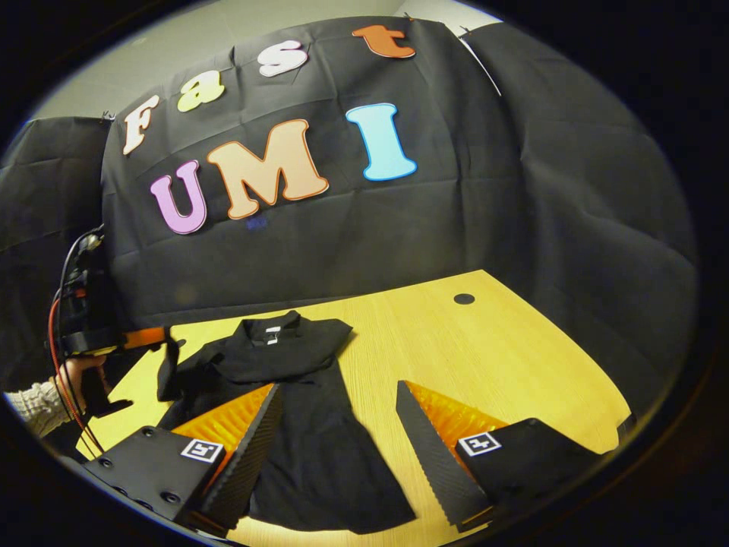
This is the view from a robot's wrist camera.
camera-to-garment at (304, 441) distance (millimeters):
249
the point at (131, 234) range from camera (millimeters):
714
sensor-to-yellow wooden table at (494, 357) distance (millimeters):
356
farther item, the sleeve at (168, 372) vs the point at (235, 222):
point at (235, 222)
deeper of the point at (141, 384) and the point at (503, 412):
point at (141, 384)
